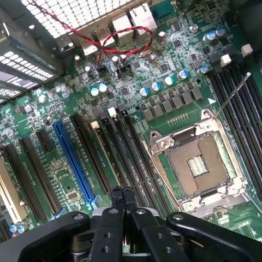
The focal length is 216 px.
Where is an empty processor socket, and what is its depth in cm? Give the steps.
Pixel: (197, 164)
Edges: (183, 129), (215, 208)
Apparent size = sqrt((215 - 183)**2 + (208 - 129)**2) = 85 px
Real size ~ 8.4 cm
Distance from the camera = focal length * real size / apparent size = 216 * 8.4 / 85 = 21.3 cm
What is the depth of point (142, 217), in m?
0.108
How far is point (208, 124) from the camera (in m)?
0.214
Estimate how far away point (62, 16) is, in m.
0.159
